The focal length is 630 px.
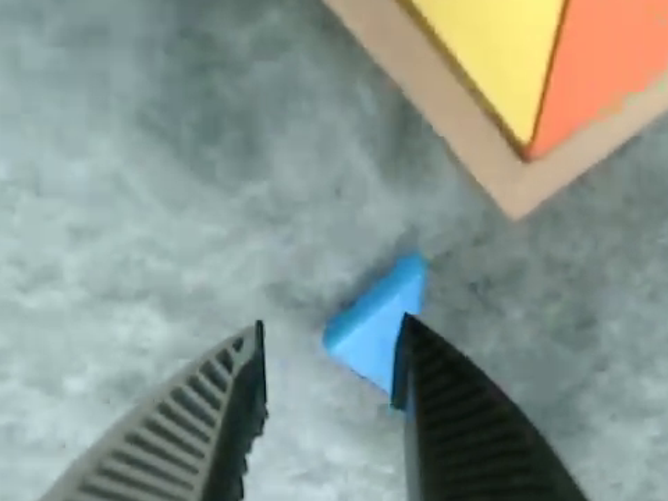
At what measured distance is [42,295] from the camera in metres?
0.154

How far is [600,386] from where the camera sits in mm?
182

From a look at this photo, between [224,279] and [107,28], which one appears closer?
[107,28]

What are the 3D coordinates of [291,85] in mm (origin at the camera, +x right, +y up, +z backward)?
(-9, 35, -133)

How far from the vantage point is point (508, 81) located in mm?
126

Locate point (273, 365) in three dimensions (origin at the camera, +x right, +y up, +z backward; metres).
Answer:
(-0.016, -0.031, -0.170)

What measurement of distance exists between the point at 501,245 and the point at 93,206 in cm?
9.8

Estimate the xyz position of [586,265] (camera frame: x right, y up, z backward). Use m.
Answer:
(0.065, -0.004, -0.161)

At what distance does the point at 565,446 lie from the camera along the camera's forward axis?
0.194m

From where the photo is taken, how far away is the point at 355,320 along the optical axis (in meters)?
0.155

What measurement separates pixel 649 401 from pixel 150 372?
145 millimetres

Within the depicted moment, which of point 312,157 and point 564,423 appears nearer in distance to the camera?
point 312,157

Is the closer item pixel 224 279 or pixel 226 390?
pixel 226 390

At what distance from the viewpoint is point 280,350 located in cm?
16.7

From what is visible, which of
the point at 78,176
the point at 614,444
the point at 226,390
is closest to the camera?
the point at 226,390

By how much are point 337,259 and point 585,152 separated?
61 mm

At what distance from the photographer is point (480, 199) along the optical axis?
150mm

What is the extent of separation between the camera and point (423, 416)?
0.099 meters

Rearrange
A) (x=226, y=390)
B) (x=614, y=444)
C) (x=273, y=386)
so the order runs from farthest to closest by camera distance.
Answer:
(x=614, y=444) > (x=273, y=386) > (x=226, y=390)

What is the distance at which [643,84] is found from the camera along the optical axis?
0.129 meters

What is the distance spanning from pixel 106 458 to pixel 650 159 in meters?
0.132

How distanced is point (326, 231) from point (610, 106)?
0.067 metres
